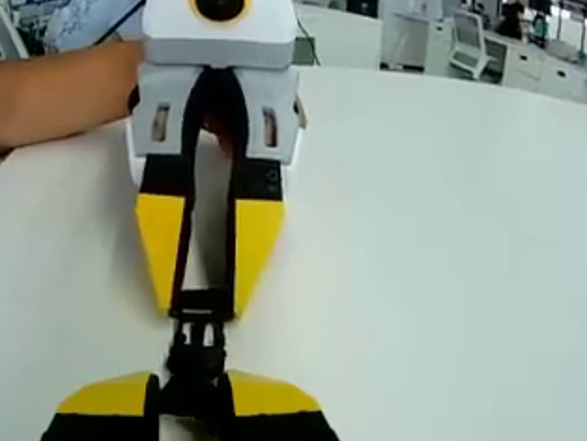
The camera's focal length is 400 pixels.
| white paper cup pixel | Not in view. |
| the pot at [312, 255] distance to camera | No pot visible. |
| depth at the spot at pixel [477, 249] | 21.9 centimetres. |
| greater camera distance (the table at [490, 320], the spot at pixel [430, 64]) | The spot at pixel [430, 64]. |
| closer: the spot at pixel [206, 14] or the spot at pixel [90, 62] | The spot at pixel [206, 14]. |
